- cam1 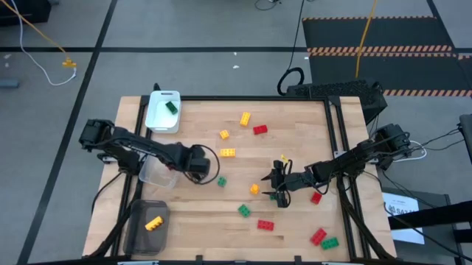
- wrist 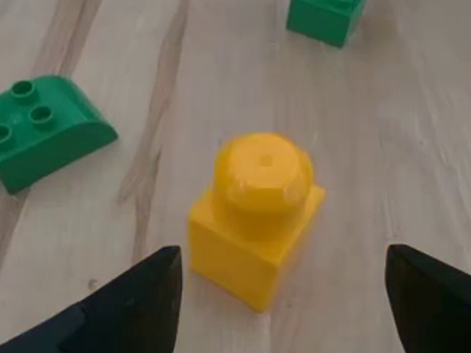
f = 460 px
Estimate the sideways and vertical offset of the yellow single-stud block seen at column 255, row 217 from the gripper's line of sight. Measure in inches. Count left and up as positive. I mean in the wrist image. [+0.3, +0.4]
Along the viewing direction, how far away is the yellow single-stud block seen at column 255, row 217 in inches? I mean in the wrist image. 4.3
